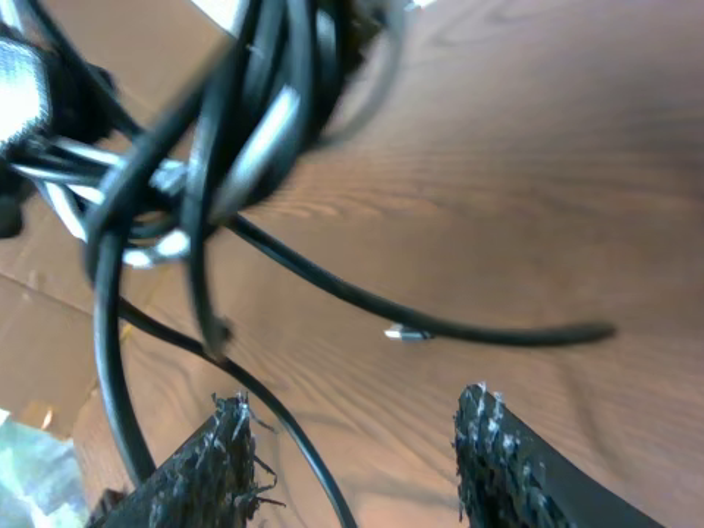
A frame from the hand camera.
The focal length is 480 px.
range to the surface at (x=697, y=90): 277 millimeters
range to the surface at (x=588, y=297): 261 millimeters
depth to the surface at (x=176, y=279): 832 millimeters
